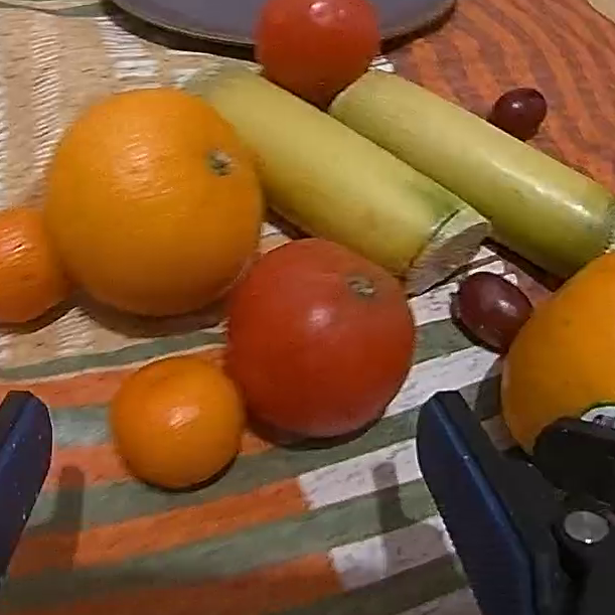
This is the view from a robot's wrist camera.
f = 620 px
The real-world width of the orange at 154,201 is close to 61 millimetres.
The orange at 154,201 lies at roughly 158 millimetres from the camera.
